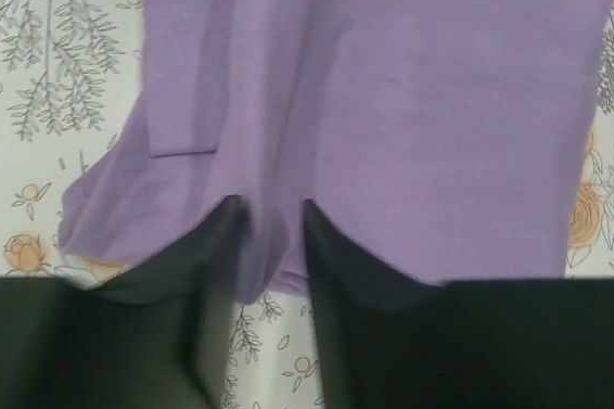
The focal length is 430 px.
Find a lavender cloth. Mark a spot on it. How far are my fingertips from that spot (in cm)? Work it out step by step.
Where the fingertips would meet: at (268, 207), depth ≈ 14.9 cm
Lavender cloth: at (379, 54), depth ≈ 19.1 cm
Ahead = object depth - fingertip depth = 19.1 - 14.9 = 4.2 cm
Right of the fingertips ≈ 4.9 cm
Down from the fingertips ≈ -6.3 cm
Straight-line distance = √(ahead² + right² + down²) = √(4.2² + 4.9² + (-6.3)²) = 9.0 cm
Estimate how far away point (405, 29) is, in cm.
19.1
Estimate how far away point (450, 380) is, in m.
0.033
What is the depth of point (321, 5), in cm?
18.2
